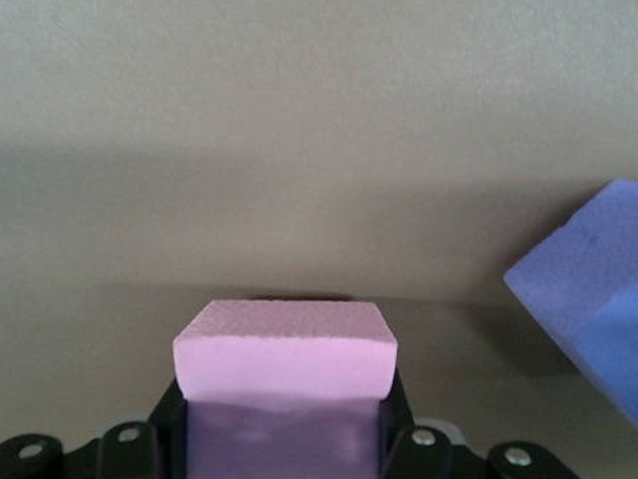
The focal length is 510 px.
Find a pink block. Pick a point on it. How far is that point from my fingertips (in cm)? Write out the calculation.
Where the fingertips would meet: at (289, 406), depth ≈ 16.4 cm
Pink block: at (284, 382), depth ≈ 12.8 cm
Forward = object depth − fingertip depth = 12.8 − 16.4 = -3.6 cm
Right of the fingertips ≈ 0.1 cm
Down from the fingertips ≈ -2.0 cm
Distance = √(forward² + right² + down²) = √((-3.6)² + 0.1² + (-2.0)²) = 4.1 cm
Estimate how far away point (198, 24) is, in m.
0.184
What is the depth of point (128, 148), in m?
0.193
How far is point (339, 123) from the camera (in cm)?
19.1
